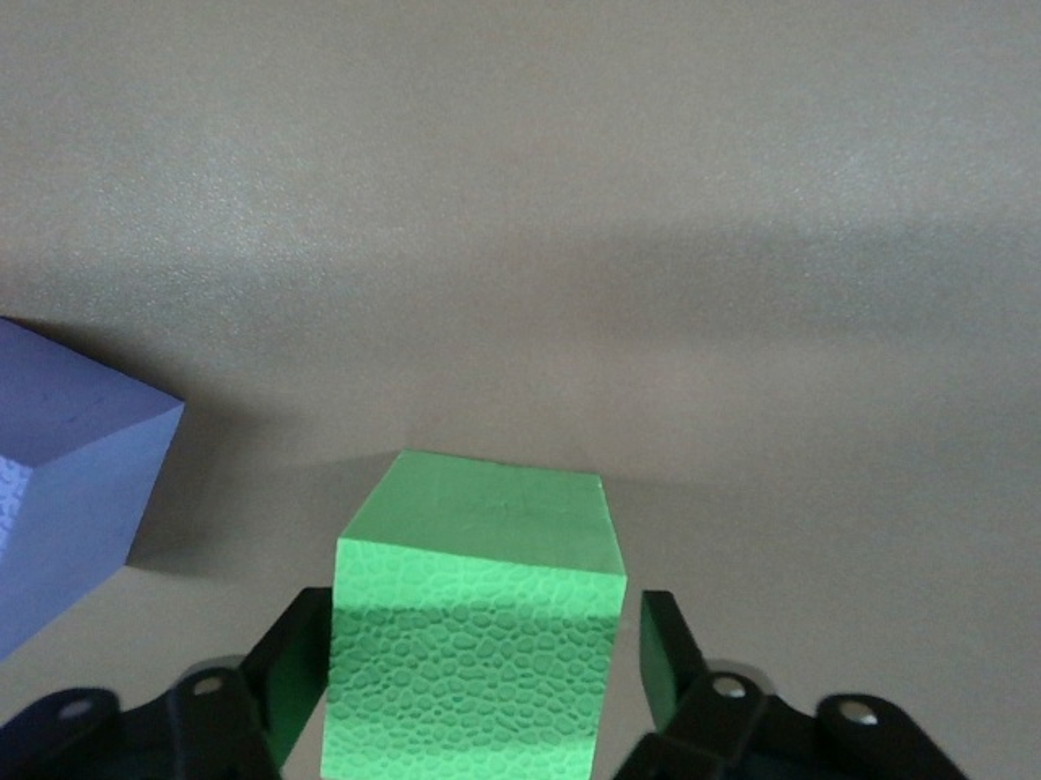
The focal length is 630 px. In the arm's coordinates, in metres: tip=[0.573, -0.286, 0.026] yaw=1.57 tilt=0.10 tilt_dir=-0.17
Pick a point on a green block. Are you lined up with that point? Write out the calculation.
Green block: pixel (479, 589)
Spot straight below the gripper: (486, 635)
Gap right in the picture: about 0.001 m
Gap up in the picture: about 0.028 m
Picture right, in the arm's axes = (cos(yaw), sin(yaw)) = (cos(1.57), sin(1.57)) = (0.001, 1.000)
Picture up, in the arm's axes = (-sin(yaw), cos(yaw)) = (-1.000, 0.001)
Move = gap right * picture right + gap up * picture up = 0.001 * (0.001, 1.000) + 0.028 * (-1.000, 0.001) = (-0.028, 0.001) m
Goal = tip + move = (0.573, -0.286) + (-0.028, 0.001) = (0.545, -0.285) m
Length of the move = sqrt((-0.028)^2 + 0.001^2) = 0.028 m
Lined up (within 0.02 m)? 0.028 >= 0.02, so no
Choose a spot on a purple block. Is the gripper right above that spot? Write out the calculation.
Purple block: pixel (85, 431)
Spot straight below the gripper: (486, 635)
Gap right in the picture: about -0.094 m
Gap up in the picture: about 0.058 m
Picture right, in the arm's axes = (cos(yaw), sin(yaw)) = (cos(1.57), sin(1.57)) = (0.001, 1.000)
Picture up, in the arm's axes = (-sin(yaw), cos(yaw)) = (-1.000, 0.001)
Move = gap right * picture right + gap up * picture up = -0.094 * (0.001, 1.000) + 0.058 * (-1.000, 0.001) = (-0.058, -0.094) m
Goal = tip + move = (0.573, -0.286) + (-0.058, -0.094) = (0.515, -0.380) m
Length of the move = sqrt((-0.058)^2 + (-0.094)^2) = 0.110 m
Lined up (within 0.02 m)? 0.110 >= 0.02, so no
